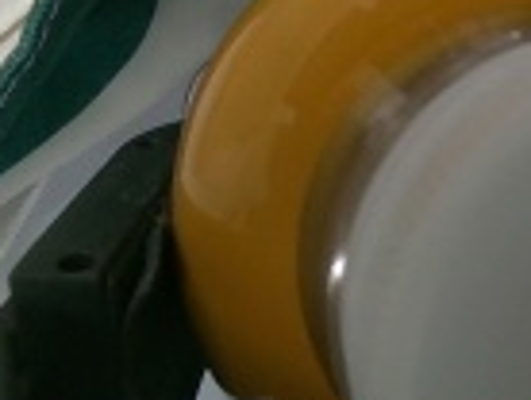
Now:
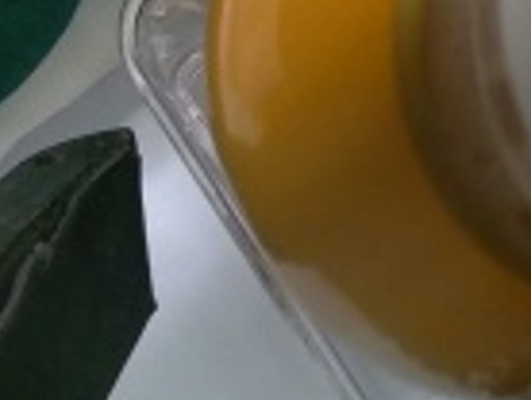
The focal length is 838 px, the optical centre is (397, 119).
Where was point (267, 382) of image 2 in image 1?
hidden
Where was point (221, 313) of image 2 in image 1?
hidden
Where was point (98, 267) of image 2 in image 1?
on the gripper
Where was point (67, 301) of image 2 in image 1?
on the gripper
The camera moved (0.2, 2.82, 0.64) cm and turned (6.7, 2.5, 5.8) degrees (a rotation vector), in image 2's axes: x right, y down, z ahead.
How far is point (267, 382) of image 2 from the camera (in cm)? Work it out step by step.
Same point in image 1: hidden, so can't triangulate
Depth by eye: about 18.9 cm
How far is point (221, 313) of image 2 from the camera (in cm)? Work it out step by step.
Same point in image 1: hidden, so can't triangulate
Depth by eye: about 18.7 cm
